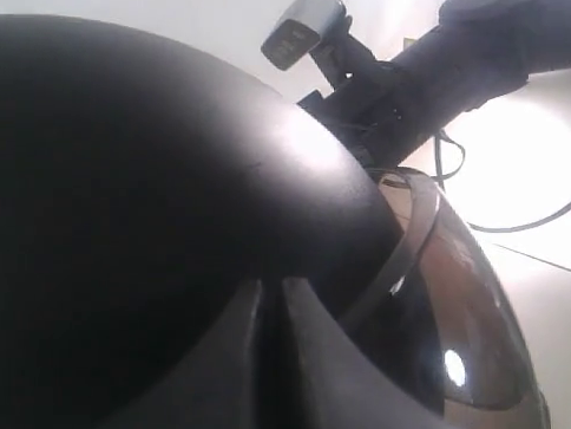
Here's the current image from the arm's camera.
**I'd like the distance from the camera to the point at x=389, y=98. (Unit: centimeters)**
43.4cm

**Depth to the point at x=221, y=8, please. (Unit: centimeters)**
87.9cm

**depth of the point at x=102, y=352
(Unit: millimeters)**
129mm

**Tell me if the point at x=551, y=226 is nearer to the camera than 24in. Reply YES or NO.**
NO

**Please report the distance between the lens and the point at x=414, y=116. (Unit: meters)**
0.434m

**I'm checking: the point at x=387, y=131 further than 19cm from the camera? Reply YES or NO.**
YES

